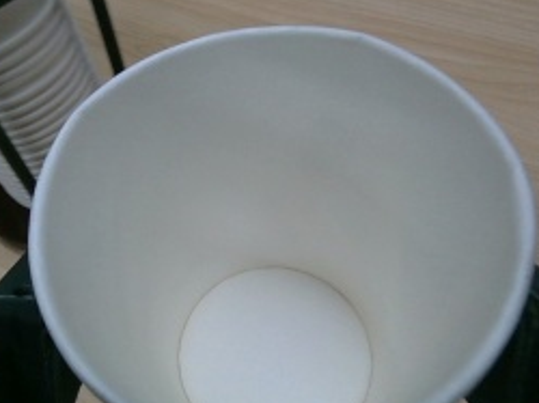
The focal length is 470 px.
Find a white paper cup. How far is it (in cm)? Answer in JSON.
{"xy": [283, 242], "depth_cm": 11.9}
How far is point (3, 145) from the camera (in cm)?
18.7
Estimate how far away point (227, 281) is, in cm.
13.0
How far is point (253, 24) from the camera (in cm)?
32.8
